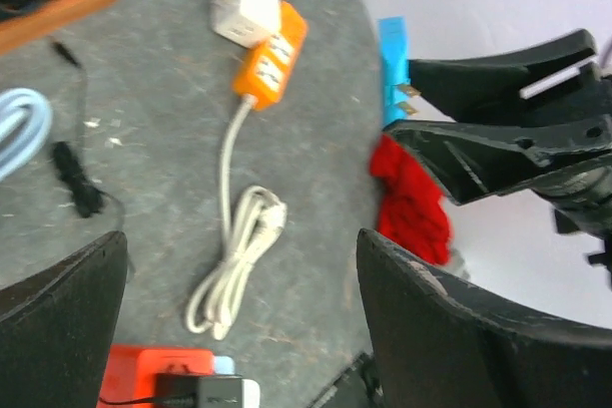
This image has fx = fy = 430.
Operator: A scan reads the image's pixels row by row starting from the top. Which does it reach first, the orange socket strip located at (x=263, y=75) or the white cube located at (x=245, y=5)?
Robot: the white cube
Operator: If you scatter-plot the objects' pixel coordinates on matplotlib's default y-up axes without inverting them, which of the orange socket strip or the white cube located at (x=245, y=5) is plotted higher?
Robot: the orange socket strip
